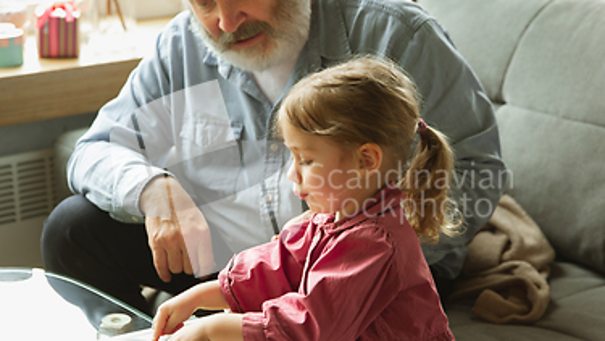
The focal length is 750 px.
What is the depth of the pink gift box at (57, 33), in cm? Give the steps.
Edge pixels: (57, 1), (57, 58)
Physical size ≈ 14.4 cm
Apparent size = 58 − 1 = 57 px
Depth = focal length × physical size / apparent size = 750 × 14.4 / 57 = 189.5 cm
